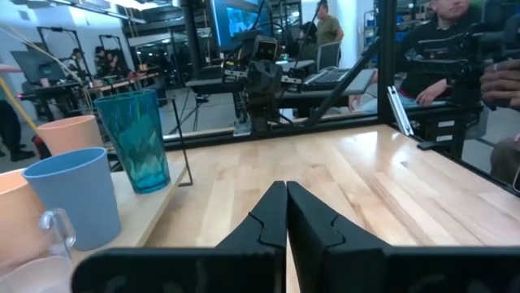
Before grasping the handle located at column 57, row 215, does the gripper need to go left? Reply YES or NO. YES
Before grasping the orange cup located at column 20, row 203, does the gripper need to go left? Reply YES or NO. YES
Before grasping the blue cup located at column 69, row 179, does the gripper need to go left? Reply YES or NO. YES
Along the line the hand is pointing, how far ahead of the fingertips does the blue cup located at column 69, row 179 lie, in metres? approximately 0.144 m
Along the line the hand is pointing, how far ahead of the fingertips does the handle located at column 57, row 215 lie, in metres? approximately 0.112 m
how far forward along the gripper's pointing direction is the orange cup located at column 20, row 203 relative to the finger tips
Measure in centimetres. approximately 14.7 cm
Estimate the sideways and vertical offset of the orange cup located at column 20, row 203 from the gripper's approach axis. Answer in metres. left 0.272 m and down 0.096 m
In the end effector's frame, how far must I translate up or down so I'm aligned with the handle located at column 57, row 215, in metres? down 0.087 m
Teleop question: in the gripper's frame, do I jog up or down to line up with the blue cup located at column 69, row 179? down
